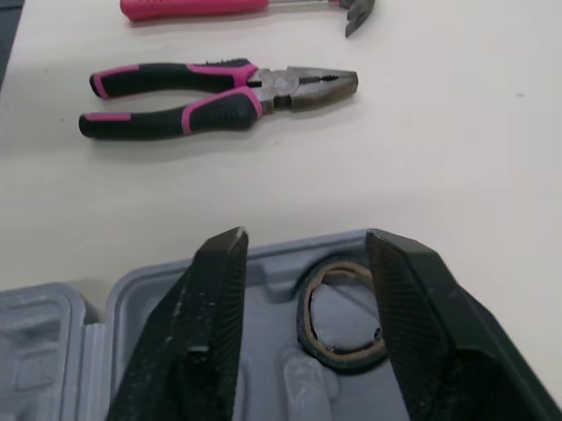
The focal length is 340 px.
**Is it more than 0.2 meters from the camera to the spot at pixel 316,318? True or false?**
False

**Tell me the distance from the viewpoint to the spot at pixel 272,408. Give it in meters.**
Roughly 0.129 meters

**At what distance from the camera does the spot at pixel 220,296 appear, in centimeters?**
Roughly 6.6 centimeters

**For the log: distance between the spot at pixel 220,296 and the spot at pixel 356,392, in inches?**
Roughly 3.5 inches

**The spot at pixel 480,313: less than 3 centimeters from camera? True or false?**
False

